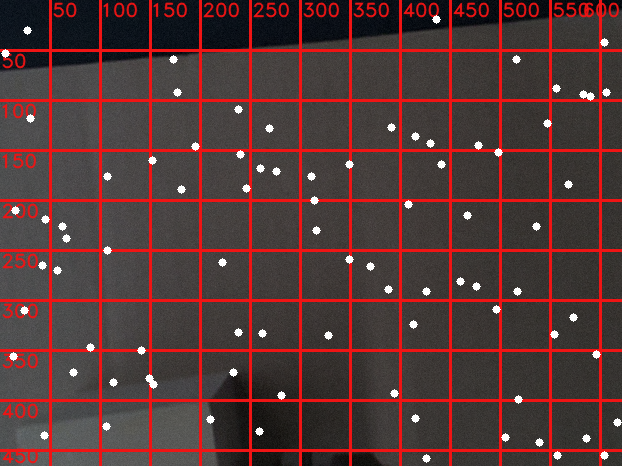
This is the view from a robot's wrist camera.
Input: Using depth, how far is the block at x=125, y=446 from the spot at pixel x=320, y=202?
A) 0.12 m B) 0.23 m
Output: A
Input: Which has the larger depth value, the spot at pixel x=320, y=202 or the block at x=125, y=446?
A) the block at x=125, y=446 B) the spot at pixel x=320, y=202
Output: B
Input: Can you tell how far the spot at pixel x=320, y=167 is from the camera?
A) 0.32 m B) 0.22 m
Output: A
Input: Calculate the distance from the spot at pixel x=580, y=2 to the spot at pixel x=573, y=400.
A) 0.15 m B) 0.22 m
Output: A
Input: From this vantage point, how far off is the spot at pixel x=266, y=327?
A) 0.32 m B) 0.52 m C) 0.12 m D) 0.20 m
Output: A
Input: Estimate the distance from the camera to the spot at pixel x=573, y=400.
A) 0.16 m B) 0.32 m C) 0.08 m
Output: B
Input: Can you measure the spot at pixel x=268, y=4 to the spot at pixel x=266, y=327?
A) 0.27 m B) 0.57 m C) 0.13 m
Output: C
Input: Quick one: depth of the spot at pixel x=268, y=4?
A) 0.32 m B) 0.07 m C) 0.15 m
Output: A
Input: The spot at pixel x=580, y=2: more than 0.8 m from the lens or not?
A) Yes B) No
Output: B
